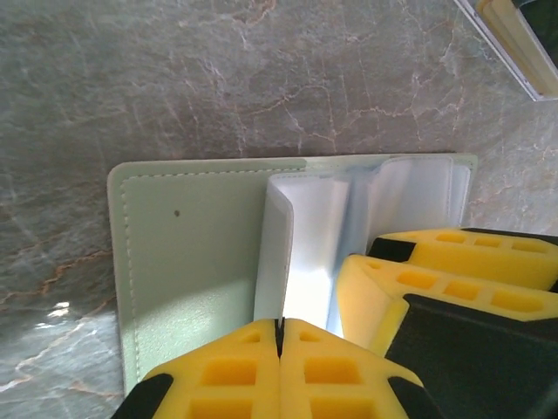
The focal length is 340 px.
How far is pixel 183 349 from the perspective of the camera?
110mm

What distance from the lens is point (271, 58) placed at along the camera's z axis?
3.83 inches

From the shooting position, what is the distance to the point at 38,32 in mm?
69

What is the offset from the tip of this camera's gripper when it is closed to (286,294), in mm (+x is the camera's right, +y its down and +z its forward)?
(3, -5, 28)

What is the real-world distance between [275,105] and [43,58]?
0.191 feet

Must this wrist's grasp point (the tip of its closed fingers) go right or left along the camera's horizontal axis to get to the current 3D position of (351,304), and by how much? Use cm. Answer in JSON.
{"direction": "right", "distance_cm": 2.4}

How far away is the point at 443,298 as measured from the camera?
3.44 inches

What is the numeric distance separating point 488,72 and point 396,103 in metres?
0.06

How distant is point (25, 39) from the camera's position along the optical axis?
6.8 centimetres

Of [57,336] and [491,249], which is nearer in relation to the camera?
[57,336]

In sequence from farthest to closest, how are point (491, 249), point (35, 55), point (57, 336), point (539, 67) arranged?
1. point (539, 67)
2. point (491, 249)
3. point (57, 336)
4. point (35, 55)

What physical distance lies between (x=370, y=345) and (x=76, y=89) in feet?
0.32

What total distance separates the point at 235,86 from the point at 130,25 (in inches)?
1.15

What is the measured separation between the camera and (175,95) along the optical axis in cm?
8.7

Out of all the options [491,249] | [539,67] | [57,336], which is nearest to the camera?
[57,336]

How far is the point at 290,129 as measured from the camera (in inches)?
4.27

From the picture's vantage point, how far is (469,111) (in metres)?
0.16

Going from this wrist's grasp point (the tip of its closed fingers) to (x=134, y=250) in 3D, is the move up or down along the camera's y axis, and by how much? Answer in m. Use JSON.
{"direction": "up", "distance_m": 0.024}

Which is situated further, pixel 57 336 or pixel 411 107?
pixel 411 107

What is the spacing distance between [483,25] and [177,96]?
0.13 meters

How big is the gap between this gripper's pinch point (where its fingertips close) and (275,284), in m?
0.02

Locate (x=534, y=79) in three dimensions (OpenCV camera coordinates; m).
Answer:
(0.127, -0.064, 0.166)

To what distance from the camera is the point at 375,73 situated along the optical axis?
120mm

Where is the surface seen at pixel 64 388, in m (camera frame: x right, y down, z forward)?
(-0.059, 0.050, 0.095)

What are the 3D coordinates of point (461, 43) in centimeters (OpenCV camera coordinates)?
(7.6, -6.8, 13.9)

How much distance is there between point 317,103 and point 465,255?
0.239ft

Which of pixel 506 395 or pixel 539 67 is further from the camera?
pixel 539 67
